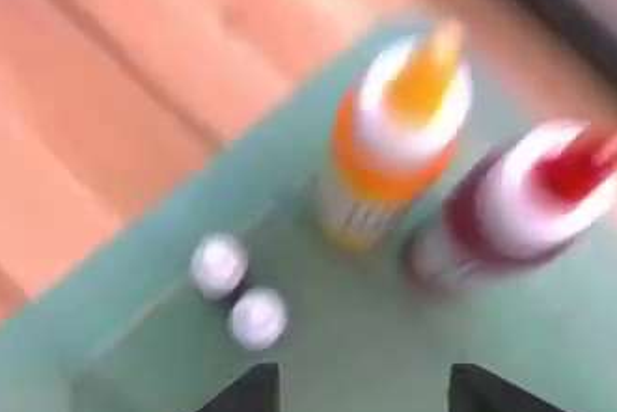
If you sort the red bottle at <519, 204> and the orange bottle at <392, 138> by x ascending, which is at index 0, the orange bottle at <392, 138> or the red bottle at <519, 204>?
the orange bottle
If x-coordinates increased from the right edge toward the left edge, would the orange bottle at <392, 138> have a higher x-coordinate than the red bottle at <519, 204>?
yes
